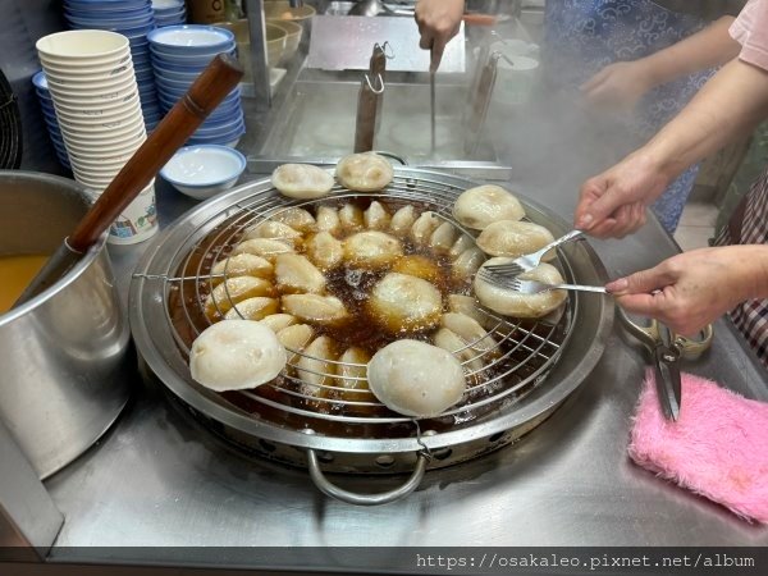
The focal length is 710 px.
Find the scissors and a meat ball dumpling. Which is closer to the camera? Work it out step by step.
Scissors: pixel (668, 357), depth ≈ 73.8 cm
Meat ball dumpling: pixel (236, 356), depth ≈ 63.3 cm
Depths: 63.3 < 73.8
Closer to the camera: meat ball dumpling
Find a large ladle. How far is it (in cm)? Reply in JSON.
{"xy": [140, 169], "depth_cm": 58.4}
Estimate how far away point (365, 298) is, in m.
0.78
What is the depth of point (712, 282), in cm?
66.7
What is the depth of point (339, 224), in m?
0.89
